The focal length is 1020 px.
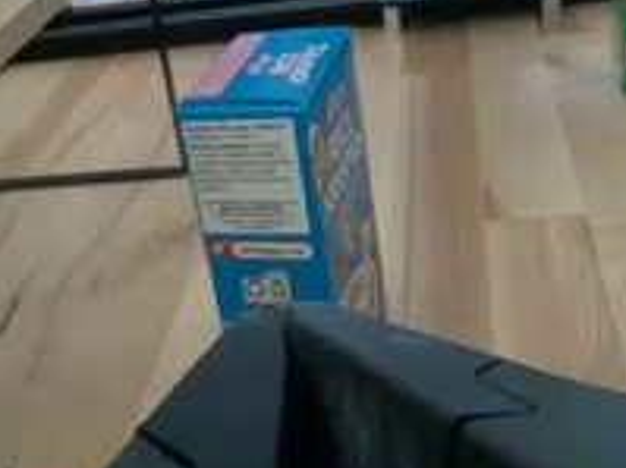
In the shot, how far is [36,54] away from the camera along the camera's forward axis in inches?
31.34

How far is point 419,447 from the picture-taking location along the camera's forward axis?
0.069m

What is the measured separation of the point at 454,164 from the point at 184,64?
273 millimetres

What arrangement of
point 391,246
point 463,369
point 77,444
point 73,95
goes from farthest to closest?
point 73,95 > point 391,246 > point 77,444 > point 463,369

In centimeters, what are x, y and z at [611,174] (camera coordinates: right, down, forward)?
(13.9, -2.9, 50.3)

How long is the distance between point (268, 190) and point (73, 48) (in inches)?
20.22

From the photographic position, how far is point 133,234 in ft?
1.689

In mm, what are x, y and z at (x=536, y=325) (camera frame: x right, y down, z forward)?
(83, 34, 406)

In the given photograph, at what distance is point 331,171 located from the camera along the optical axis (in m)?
0.340

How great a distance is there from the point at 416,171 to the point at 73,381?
0.215m

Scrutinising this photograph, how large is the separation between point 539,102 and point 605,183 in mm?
104

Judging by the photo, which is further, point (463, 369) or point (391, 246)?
point (391, 246)

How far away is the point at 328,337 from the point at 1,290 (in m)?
0.419

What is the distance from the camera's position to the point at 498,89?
609 mm

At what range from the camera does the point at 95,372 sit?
413 mm

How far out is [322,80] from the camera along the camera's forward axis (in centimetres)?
33.4

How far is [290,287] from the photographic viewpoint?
345mm

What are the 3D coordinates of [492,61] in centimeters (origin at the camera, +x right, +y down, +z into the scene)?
(10.9, -10.9, 65.1)

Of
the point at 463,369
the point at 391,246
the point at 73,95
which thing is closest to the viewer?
the point at 463,369

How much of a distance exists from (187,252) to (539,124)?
20.7 cm

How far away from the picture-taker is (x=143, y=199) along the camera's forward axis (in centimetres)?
54.6
